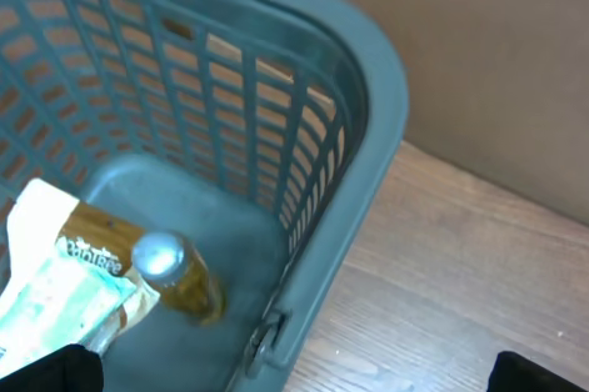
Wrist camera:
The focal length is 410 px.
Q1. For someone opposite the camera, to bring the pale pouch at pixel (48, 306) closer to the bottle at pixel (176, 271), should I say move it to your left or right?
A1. left

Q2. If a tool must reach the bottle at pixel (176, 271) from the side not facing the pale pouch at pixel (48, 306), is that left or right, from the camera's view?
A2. right

